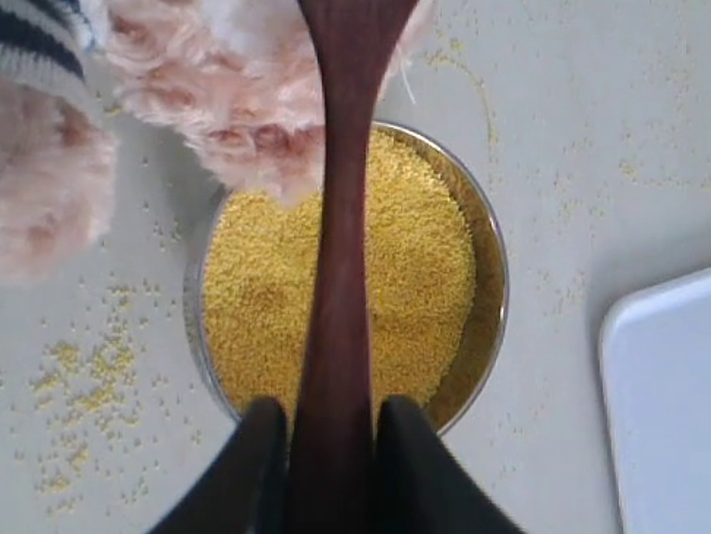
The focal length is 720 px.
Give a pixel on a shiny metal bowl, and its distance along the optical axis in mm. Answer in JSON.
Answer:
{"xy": [487, 321], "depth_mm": 322}

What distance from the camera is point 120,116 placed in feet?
0.979

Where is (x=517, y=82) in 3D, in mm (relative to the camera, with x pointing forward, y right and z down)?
(398, 89, -101)

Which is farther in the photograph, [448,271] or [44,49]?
[448,271]

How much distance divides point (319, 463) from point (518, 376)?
0.321 m

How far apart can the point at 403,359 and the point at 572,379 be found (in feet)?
0.505

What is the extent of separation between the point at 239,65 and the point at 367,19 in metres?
0.074

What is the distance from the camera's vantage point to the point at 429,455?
9.6cm

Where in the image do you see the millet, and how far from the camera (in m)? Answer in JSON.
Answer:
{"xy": [419, 267], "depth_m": 0.320}

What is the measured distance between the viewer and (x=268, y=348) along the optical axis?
0.286m

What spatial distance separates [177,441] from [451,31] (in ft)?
0.800

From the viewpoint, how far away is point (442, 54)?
0.374 meters

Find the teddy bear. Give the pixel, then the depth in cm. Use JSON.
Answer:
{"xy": [223, 69], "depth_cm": 19.5}

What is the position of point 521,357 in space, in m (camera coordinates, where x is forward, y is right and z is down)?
(0.407, 0.093, 0.051)

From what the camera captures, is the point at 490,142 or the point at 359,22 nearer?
the point at 359,22

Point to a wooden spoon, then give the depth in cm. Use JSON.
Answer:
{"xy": [345, 230], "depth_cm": 11.5}

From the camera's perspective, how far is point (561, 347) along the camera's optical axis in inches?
16.60

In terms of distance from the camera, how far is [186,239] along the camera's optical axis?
1.032ft

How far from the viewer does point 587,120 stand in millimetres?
425

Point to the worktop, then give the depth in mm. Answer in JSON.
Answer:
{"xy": [18, 524], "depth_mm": 287}

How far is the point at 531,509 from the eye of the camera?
414 mm

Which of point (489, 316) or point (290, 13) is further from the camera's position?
point (489, 316)
